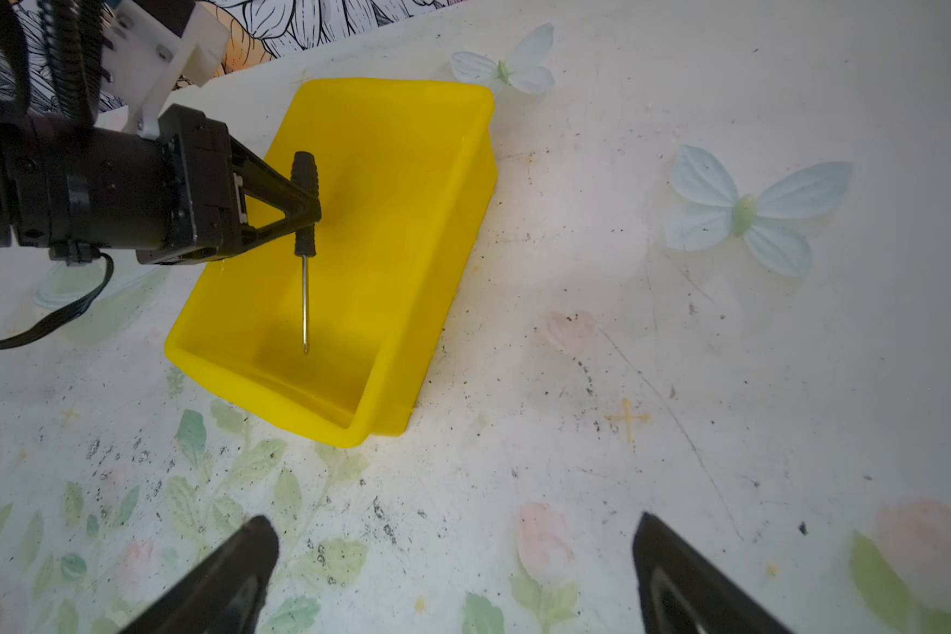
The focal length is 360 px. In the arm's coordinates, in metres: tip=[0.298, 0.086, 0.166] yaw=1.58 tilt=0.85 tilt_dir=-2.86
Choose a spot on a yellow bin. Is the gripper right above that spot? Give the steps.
Yellow bin: pixel (431, 276)
Where the gripper would land: (522, 491)
Error right in the picture ≈ -0.042 m
Error up in the picture ≈ 0.122 m
Picture right, in the arm's axes = (cos(yaw), sin(yaw)) = (cos(1.58), sin(1.58)) = (-0.009, 1.000)
Picture up, in the arm's axes = (-sin(yaw), cos(yaw)) = (-1.000, -0.009)
Move = error right · picture right + error up · picture up = -0.042 · (-0.009, 1.000) + 0.122 · (-1.000, -0.009) = (-0.122, -0.043) m
Goal = tip + move = (0.298, 0.086) + (-0.122, -0.043) = (0.176, 0.043) m
Length of the move = √((-0.122)² + (-0.043)²) = 0.129 m
Lined up (within 0.02 m)? 0.129 ≥ 0.02, so no
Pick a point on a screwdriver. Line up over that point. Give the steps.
Screwdriver: pixel (304, 171)
Where the gripper would land: (522, 491)
Error right in the picture ≈ -0.138 m
Error up in the picture ≈ 0.210 m
Picture right, in the arm's axes = (cos(yaw), sin(yaw)) = (cos(1.58), sin(1.58)) = (-0.009, 1.000)
Picture up, in the arm's axes = (-sin(yaw), cos(yaw)) = (-1.000, -0.009)
Move = error right · picture right + error up · picture up = -0.138 · (-0.009, 1.000) + 0.210 · (-1.000, -0.009) = (-0.209, -0.140) m
Goal = tip + move = (0.298, 0.086) + (-0.209, -0.140) = (0.089, -0.054) m
Length of the move = √((-0.209)² + (-0.140)²) = 0.252 m
Lined up before the move (within 0.02 m)? 0.252 ≥ 0.02, so no
